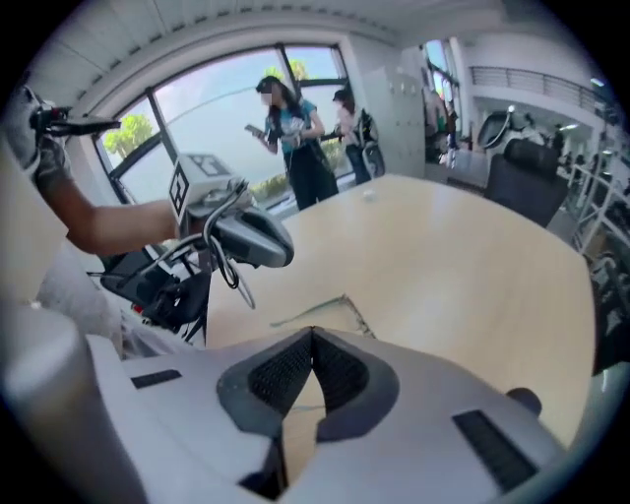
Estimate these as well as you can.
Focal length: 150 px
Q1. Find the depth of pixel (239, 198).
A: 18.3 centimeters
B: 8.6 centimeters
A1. A

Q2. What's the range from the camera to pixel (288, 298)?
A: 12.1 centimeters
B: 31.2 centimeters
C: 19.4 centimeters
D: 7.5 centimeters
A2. B

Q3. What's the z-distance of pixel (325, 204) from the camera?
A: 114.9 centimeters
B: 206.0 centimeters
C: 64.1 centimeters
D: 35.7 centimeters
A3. C

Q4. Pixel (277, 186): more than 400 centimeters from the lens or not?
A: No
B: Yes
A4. A

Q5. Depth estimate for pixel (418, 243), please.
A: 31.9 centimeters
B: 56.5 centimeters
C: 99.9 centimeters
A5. A

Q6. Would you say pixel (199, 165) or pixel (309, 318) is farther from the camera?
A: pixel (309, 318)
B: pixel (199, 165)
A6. A

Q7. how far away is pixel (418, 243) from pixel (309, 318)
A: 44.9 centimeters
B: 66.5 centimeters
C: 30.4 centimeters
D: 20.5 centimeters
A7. C

